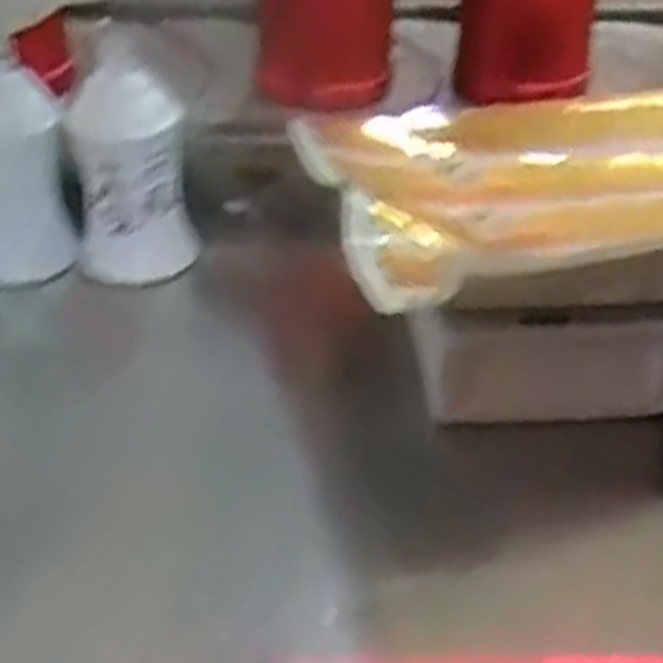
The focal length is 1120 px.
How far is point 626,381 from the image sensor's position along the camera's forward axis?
0.470m

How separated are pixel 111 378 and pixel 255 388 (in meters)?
0.068

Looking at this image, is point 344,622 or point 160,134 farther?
point 160,134

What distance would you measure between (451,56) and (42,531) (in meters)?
0.473

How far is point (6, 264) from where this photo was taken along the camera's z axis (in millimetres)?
577

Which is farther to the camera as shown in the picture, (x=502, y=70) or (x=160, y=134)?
(x=502, y=70)

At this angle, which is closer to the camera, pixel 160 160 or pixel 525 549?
pixel 525 549

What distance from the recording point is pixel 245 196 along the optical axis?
65.5cm

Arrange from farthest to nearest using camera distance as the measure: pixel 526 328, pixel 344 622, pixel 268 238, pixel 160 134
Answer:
pixel 268 238 > pixel 160 134 > pixel 526 328 > pixel 344 622

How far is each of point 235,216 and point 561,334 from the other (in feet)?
0.854

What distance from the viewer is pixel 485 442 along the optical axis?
47.4cm

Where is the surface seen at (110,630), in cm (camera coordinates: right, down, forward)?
(-7.6, 10.3, 38.7)

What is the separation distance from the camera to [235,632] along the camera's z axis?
387 mm

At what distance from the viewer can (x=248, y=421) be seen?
0.496 m

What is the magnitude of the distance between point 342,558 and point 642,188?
263 mm

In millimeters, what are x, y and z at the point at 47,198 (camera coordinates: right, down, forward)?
(-148, -69, 587)

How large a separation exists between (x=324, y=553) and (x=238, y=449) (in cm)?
7.9

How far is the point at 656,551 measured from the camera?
426mm

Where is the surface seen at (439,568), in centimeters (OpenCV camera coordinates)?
(4.0, 8.7, 41.2)

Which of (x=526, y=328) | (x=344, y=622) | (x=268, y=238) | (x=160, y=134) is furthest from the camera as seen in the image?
(x=268, y=238)

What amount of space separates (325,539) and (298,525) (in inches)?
0.53

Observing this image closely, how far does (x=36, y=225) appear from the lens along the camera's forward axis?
1.924 ft

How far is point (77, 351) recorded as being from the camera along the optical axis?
1.771 feet
